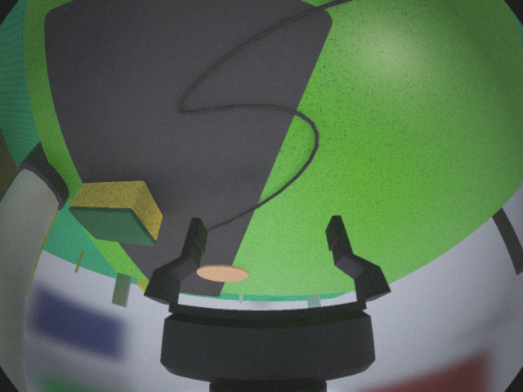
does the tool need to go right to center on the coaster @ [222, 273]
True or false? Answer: false
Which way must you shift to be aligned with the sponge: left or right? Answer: left
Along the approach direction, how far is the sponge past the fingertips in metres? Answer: ~0.008 metres
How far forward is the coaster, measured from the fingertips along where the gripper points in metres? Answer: ~0.046 metres
